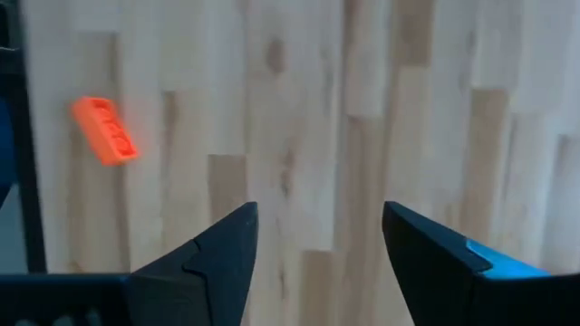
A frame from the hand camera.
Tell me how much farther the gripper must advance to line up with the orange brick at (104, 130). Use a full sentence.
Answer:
The along-axis distance from the fingertips to the orange brick at (104, 130) works out to 16.9 cm.
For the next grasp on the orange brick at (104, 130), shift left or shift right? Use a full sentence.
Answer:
With respect to the fingers, the orange brick at (104, 130) is located on the left.
